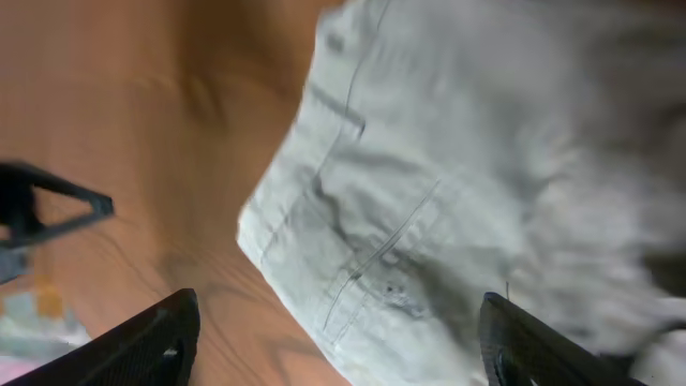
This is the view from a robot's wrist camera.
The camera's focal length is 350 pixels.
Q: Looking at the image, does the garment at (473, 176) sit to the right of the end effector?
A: yes
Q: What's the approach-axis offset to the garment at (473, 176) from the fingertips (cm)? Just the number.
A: 9
